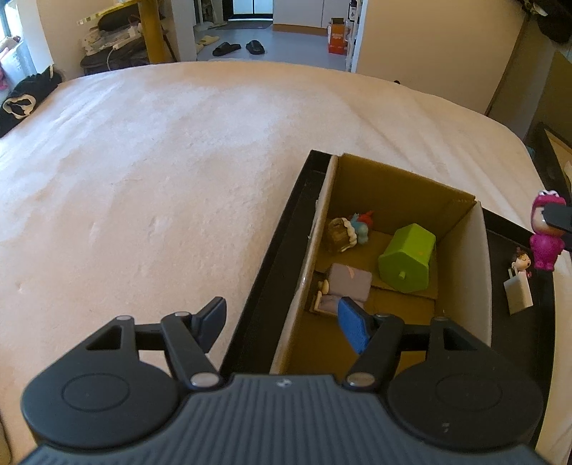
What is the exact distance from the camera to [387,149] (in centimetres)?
36.7

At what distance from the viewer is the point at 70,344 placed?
0.652 feet

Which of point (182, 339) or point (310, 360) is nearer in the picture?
point (182, 339)

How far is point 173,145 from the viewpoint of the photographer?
35.7cm

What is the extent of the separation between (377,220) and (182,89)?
469 millimetres

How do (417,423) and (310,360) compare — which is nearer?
(417,423)

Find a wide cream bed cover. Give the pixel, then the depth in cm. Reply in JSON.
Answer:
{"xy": [161, 179], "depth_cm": 31.8}

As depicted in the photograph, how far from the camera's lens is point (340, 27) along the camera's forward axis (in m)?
1.41

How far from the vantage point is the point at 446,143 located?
390 mm

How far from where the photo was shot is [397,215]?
24.2 centimetres

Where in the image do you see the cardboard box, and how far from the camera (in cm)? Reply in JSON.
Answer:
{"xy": [461, 258], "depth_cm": 20.1}

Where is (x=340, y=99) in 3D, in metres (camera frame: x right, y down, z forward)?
(0.107, -0.258, 0.438)

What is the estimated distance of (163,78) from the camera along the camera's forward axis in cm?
50.3

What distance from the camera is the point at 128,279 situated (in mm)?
242

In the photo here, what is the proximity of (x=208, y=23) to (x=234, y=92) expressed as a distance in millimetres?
2645

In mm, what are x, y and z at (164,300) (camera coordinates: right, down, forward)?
(-113, 58, 233)

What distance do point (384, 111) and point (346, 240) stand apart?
1.083 feet

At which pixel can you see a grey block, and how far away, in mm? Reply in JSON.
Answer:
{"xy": [349, 281], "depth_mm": 200}

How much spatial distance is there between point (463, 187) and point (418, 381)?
1.282ft

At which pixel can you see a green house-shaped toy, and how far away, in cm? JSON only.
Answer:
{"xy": [408, 263], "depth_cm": 20.9}

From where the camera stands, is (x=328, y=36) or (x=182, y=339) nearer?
(x=182, y=339)
